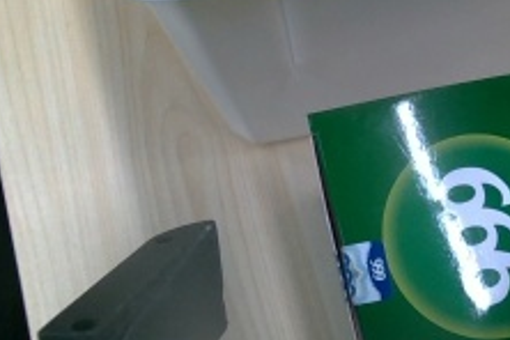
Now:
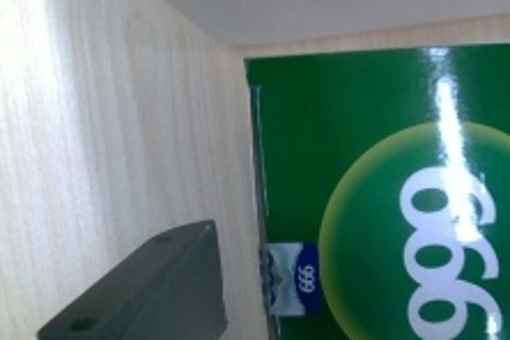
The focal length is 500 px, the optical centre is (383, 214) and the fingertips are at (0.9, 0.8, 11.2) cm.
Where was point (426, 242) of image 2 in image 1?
[465, 225]
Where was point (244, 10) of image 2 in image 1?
[297, 88]
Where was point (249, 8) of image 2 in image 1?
[300, 86]
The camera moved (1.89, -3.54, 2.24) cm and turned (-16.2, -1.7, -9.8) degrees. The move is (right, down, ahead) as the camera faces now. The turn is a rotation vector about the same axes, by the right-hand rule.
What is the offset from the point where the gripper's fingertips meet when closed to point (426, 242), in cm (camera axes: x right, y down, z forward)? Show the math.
In image 1: (465, 225)
Lens distortion: small
Corrected for the turn = (465, 225) rotated by (16.2, 1.7, 9.8) degrees = (492, 97)
Shift in y = 97 - 242 = -145 px
Pixels from centre = 97 - 214 = -117 px
Depth = (focal length · move down - pixels from centre · move ahead) / shift = (500 · (-3.54) - (-117) · 2.24) / (-145) = (-1770 - (-262.08)) / (-145) = -1507.92 / (-145) = 10.4 cm
Right of the camera = (x - centre x) · depth / focal length = (426 - 383) · 10.4 / 500 = 0.9 cm
Down from the camera = (y - centre y) · depth / focal length = (242 - 214) · 10.4 / 500 = 0.6 cm
Offset = (right, down, depth) - fingertips = (0.9, 0.6, 10.4) - (0.9, 0.8, 11.2) = (0.0, -0.2, -0.8) cm
Between the fingers? yes
